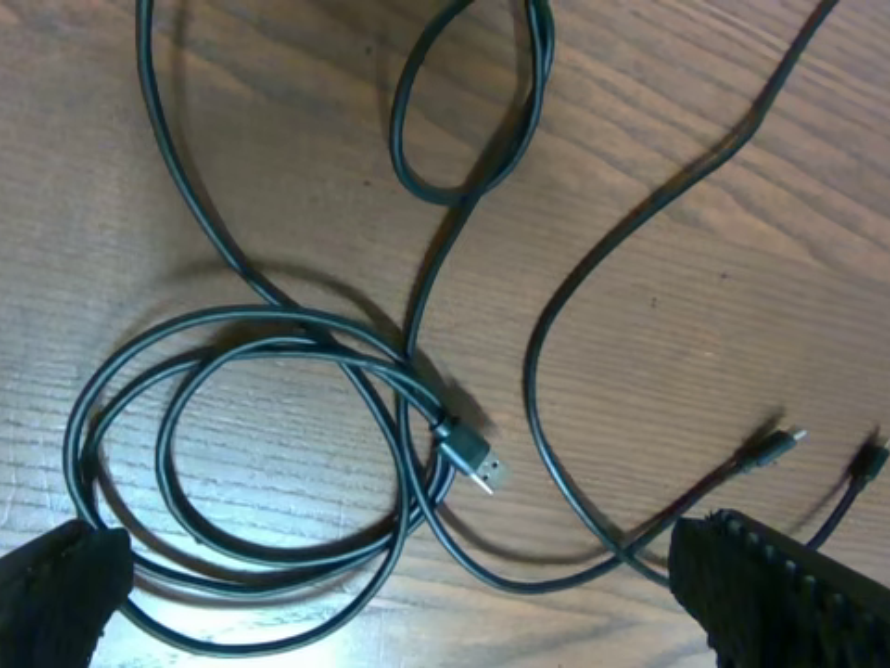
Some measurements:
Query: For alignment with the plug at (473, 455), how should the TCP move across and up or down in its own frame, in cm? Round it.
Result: right: 3 cm, down: 7 cm
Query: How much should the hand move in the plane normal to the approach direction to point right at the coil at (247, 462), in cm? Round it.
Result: left: 6 cm, down: 7 cm
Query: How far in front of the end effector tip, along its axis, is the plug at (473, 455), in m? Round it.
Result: about 0.12 m
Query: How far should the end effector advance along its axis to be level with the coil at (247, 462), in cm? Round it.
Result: about 11 cm
